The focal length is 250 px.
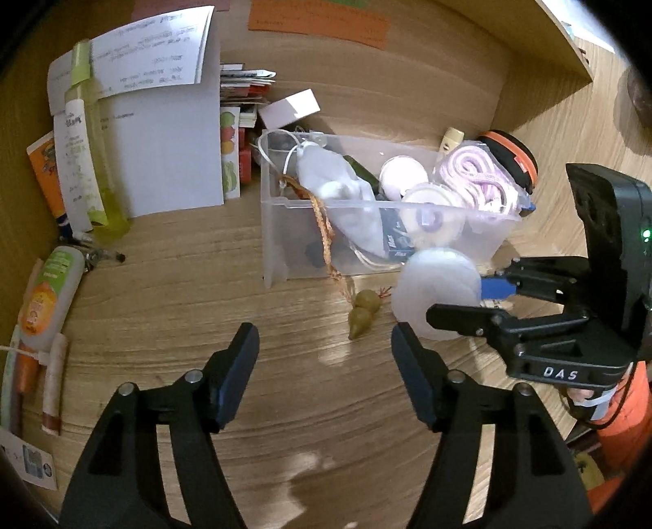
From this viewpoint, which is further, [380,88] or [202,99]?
[380,88]

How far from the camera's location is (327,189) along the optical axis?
0.15m

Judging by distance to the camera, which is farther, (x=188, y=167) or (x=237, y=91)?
(x=188, y=167)

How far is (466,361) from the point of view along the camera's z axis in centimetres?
16.3

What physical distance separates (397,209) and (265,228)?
0.09 metres

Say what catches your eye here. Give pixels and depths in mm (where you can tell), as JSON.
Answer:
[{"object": "yellow-green bottle", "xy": [88, 142]}, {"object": "round translucent white container", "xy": [436, 293], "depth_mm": 155}, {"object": "white pouch", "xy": [346, 194], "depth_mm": 155}, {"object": "white file holder", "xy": [163, 134], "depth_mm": 187}, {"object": "small olive gourd charm", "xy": [363, 313], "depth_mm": 170}, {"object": "clear plastic bin", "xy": [281, 244]}]

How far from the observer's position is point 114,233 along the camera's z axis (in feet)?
0.64

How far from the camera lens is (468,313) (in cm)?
12.9

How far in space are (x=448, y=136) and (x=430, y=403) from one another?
480 millimetres

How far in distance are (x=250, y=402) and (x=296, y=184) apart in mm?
148

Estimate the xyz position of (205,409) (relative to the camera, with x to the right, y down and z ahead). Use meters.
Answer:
(-0.038, 0.046, 0.063)

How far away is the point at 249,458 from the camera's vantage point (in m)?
0.10

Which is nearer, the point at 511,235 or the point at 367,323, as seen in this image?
the point at 367,323

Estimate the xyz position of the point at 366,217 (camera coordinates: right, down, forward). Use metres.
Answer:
(0.028, -0.031, 0.166)

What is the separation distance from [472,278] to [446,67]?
423 millimetres

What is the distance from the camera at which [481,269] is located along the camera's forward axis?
0.812 ft

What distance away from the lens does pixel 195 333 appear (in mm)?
153

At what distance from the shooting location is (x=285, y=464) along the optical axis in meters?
0.10
